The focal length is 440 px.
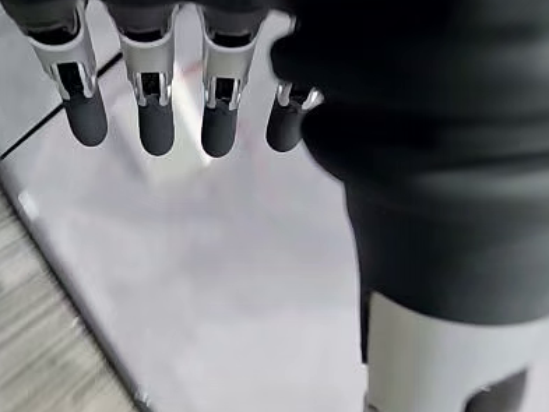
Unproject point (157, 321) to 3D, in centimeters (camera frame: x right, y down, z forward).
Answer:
(-14.7, 14.7, 52.9)

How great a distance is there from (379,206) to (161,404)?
0.672 m

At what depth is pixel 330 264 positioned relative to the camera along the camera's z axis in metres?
0.351

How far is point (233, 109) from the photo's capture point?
166mm

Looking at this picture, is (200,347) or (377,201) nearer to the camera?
(377,201)

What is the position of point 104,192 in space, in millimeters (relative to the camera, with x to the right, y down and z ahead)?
(-188, -16, 467)

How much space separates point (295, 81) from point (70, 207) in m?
0.517

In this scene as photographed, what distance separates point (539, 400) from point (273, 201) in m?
0.227

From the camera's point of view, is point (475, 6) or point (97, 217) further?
point (97, 217)

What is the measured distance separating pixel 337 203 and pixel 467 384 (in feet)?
0.823

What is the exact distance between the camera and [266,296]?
15.99 inches

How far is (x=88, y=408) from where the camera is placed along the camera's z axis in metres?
0.619

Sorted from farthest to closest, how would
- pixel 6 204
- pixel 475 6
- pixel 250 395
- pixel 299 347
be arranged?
pixel 6 204
pixel 250 395
pixel 299 347
pixel 475 6

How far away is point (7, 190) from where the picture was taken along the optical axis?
0.583m

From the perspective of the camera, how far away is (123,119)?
0.400 metres

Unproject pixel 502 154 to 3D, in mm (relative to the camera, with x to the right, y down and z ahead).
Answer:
(25, -6, 53)

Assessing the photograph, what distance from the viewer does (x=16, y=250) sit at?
58.3 cm

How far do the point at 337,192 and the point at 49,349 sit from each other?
510mm

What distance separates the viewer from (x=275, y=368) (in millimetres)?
446

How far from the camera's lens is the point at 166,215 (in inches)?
16.85

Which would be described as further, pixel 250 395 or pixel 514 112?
pixel 250 395

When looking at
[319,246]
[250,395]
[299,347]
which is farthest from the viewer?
[250,395]

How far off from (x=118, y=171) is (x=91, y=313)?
0.287 m
